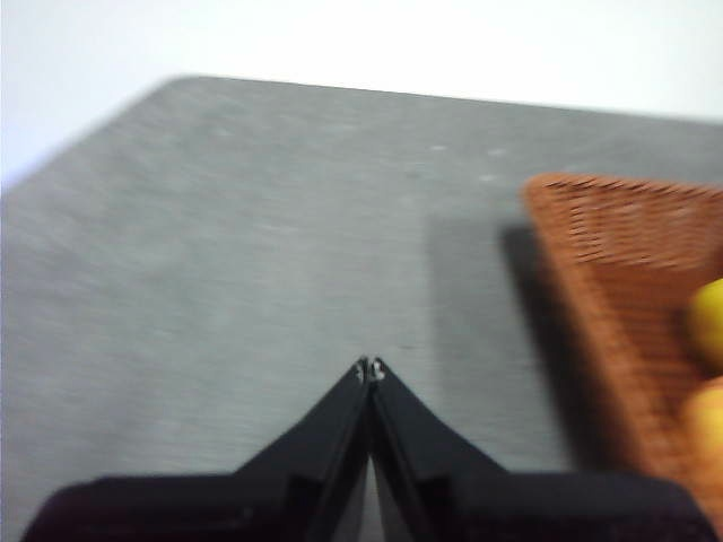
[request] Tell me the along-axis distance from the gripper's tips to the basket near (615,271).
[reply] Around 23.7 centimetres
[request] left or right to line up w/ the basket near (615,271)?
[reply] Right
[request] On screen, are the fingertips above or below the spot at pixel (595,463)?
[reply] Above
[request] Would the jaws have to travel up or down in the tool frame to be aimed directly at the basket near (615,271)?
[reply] Down
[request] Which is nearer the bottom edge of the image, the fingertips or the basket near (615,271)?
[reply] The fingertips
